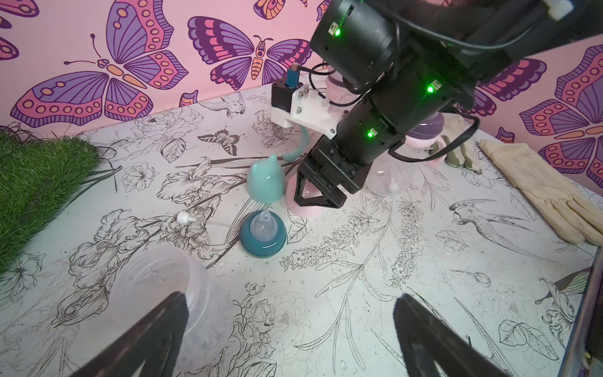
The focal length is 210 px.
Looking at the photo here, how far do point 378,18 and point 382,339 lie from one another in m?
0.303

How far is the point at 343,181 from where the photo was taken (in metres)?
0.233

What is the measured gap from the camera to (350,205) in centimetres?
37.3

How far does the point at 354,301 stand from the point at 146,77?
564mm

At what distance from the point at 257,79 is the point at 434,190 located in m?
0.524

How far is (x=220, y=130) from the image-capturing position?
0.453 m

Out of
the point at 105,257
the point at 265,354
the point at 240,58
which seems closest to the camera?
the point at 265,354

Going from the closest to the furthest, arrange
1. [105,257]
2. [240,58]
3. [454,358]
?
[454,358] < [105,257] < [240,58]

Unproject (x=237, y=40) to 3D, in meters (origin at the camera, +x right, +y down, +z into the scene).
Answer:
(-0.160, -0.345, 0.514)

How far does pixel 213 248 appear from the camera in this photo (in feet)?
0.969

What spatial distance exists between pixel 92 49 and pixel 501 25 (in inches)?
22.44

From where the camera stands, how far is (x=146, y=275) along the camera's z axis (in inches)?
5.51

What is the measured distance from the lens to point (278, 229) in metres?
0.300

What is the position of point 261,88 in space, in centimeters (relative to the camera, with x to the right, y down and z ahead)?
(-11.3, -26.3, 58.3)

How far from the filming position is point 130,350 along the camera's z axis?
0.061 meters

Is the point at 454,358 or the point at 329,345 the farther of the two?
the point at 329,345

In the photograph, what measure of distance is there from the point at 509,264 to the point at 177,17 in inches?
28.41

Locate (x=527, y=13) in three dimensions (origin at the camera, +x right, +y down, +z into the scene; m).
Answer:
(0.127, -0.092, 0.124)

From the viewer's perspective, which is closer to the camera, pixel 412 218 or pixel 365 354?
pixel 365 354

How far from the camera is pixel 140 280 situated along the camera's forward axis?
13.8 cm

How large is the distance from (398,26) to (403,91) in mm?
44

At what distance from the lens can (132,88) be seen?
434 millimetres
